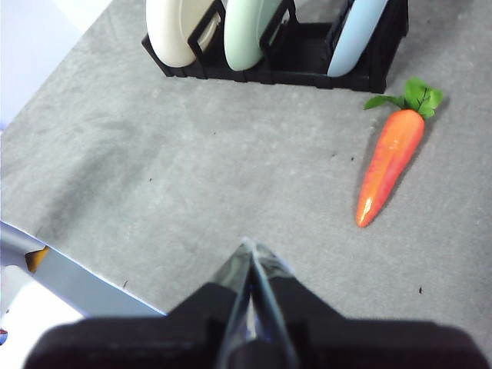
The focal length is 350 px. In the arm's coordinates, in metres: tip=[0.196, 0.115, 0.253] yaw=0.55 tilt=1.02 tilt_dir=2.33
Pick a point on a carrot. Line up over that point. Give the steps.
Carrot: pixel (390, 164)
Going straight down, the gripper lands at: (335, 355)
Gap right in the picture ≈ 0.086 m
Gap up in the picture ≈ 0.173 m
Picture right, in the arm's axes = (cos(yaw), sin(yaw)) = (cos(0.55), sin(0.55)) = (0.853, 0.523)
Picture up, in the arm's axes = (-sin(yaw), cos(yaw)) = (-0.523, 0.853)
Move = gap right * picture right + gap up * picture up = 0.086 * (0.853, 0.523) + 0.173 * (-0.523, 0.853) = (-0.017, 0.193) m
Target = tip + move = (0.196, 0.115) + (-0.017, 0.193) = (0.179, 0.308) m
Distance to move = sqrt((-0.017)^2 + 0.193^2) = 0.194 m
Lined up before moving (within 0.02 m)? 0.194 >= 0.02, so no
